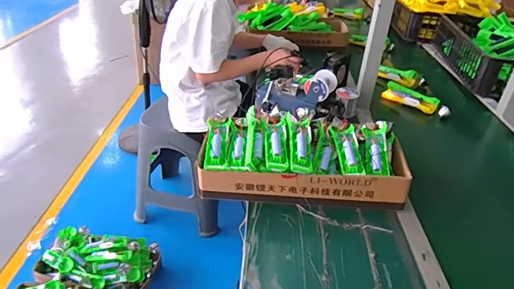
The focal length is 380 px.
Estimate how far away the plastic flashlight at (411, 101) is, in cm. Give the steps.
Endpoints: (385, 90), (450, 114)
Actual size ~ 21.9 cm
Apparent size = sqrt((450 - 385)**2 + (114 - 90)**2) = 69 px
Distance = focal length * actual size / apparent size = 380 * 21.9 / 69 = 120.6 cm
